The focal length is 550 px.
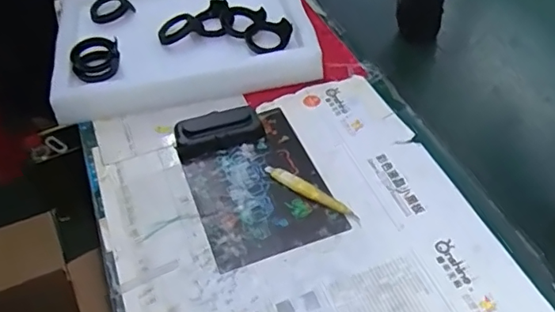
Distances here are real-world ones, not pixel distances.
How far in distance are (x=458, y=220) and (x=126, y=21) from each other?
22.73 inches

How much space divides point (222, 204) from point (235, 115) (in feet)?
0.396

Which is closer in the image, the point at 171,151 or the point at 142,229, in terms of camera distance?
the point at 142,229

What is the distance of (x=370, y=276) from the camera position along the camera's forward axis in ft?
1.761

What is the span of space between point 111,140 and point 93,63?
14.5 centimetres

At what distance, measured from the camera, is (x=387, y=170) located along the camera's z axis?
2.073 feet

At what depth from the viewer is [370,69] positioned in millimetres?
765

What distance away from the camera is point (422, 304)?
0.511m

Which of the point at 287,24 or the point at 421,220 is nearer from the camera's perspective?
the point at 421,220

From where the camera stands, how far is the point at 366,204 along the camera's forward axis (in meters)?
0.596

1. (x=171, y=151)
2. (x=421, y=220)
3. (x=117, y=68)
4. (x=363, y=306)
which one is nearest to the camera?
(x=363, y=306)

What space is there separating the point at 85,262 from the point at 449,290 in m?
0.751

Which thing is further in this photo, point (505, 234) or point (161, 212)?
point (161, 212)

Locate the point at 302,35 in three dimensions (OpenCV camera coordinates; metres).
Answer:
(0.034, -0.165, 0.751)

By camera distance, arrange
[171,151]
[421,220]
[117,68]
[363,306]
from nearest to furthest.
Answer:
[363,306] < [421,220] < [171,151] < [117,68]

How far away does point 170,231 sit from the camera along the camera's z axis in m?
0.590

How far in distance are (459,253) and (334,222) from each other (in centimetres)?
13.0

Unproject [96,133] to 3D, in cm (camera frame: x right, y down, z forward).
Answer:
(-23.0, -2.8, 69.5)

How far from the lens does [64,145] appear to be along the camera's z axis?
1.445 meters

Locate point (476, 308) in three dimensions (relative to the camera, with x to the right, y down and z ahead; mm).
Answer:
(184, 142, 504)

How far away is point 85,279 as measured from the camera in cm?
104.1

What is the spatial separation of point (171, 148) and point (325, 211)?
21.7cm

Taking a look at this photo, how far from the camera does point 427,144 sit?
64.6cm
